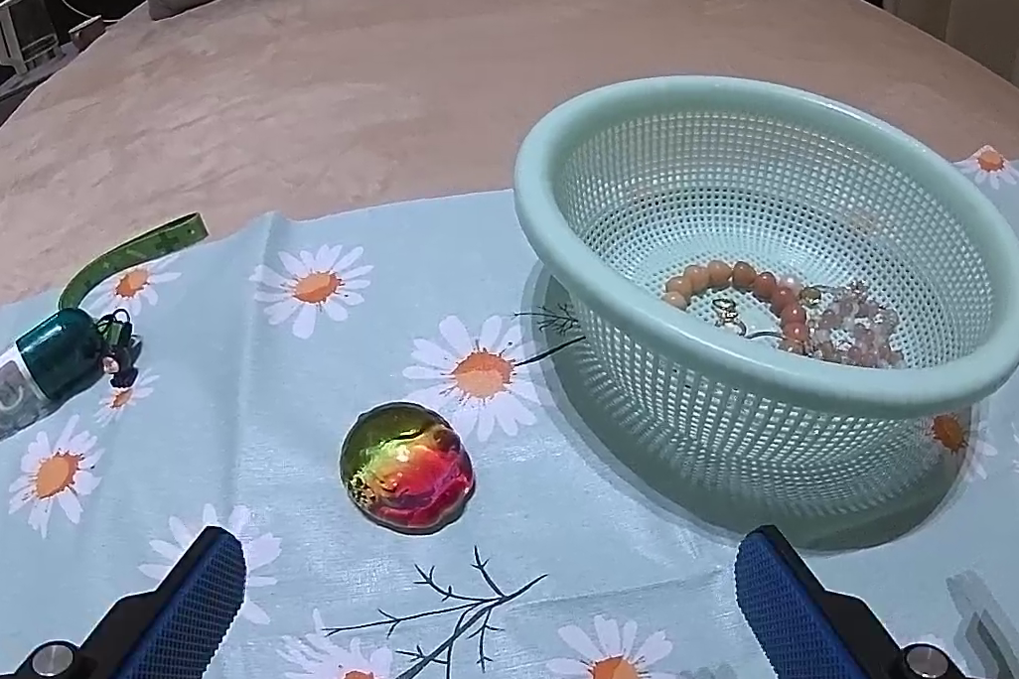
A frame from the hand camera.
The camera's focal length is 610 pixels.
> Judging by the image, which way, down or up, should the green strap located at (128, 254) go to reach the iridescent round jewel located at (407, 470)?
Down
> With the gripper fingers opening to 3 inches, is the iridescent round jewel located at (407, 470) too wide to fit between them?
No
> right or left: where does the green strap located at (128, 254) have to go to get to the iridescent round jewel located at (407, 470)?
Right
